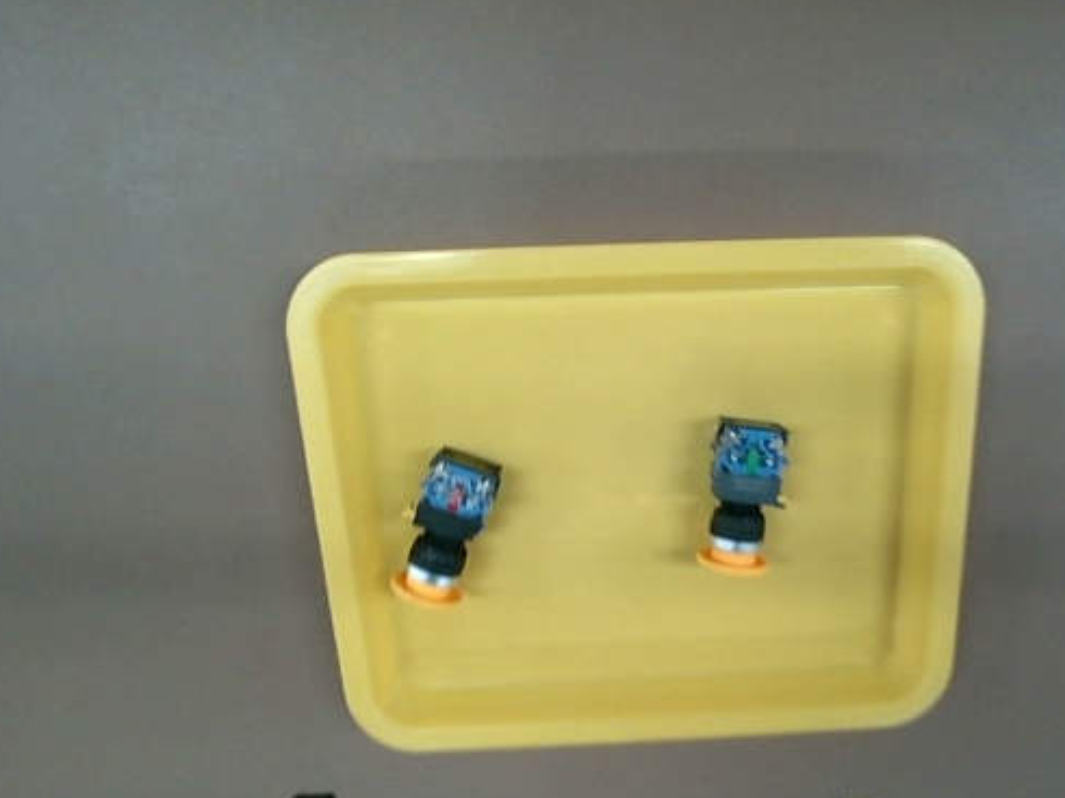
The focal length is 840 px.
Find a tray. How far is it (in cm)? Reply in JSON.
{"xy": [604, 627], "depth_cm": 47.9}
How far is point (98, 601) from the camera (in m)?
0.460
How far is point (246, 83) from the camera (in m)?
0.387
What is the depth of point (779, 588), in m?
0.477
